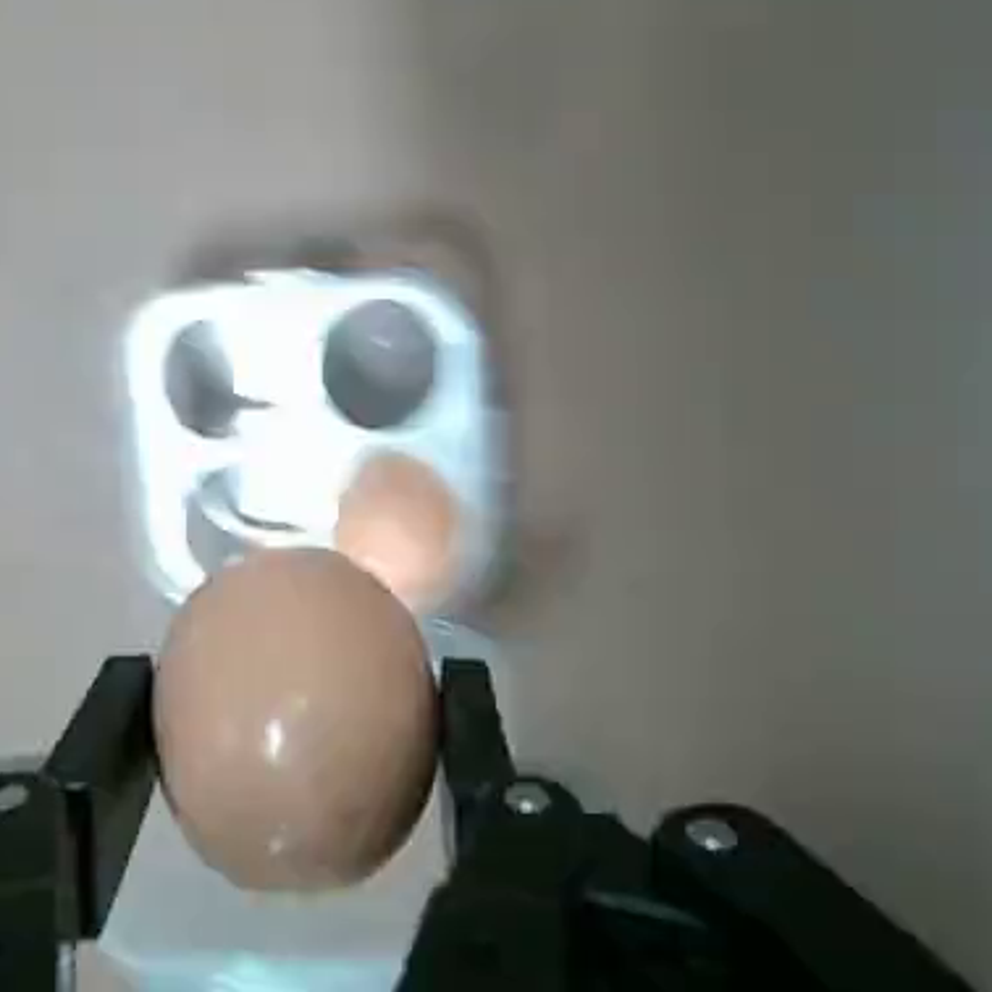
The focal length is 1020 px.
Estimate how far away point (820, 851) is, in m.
0.348
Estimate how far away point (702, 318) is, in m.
0.309
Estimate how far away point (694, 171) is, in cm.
29.9
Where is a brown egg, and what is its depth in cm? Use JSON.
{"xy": [292, 744], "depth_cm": 13.0}
